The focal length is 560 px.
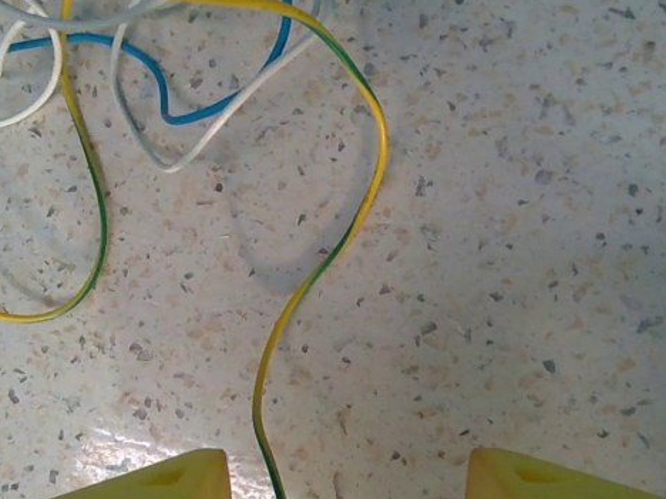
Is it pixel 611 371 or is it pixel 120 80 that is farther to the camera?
pixel 120 80

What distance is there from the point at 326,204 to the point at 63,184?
69mm

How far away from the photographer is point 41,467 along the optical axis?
0.136 m

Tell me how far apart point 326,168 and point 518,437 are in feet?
0.235

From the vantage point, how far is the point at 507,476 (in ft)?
0.249

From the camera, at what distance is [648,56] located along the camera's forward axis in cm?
11.6

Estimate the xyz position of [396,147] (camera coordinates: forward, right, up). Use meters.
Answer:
(0.125, 0.014, 0.023)

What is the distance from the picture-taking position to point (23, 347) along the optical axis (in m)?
0.140

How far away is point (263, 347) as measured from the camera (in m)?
0.127

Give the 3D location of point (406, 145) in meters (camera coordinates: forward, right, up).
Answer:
(0.125, 0.016, 0.023)

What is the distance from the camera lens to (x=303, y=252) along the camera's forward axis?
0.127 m

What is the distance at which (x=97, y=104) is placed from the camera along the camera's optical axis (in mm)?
143

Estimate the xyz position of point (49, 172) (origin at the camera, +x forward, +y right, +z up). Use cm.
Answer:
(14.4, -7.3, 2.0)

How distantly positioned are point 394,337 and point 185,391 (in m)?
0.051

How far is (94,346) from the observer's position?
136 mm

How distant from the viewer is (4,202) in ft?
0.478

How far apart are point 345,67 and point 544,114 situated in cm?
4.5

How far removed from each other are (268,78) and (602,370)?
0.320 feet

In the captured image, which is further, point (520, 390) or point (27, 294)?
point (27, 294)
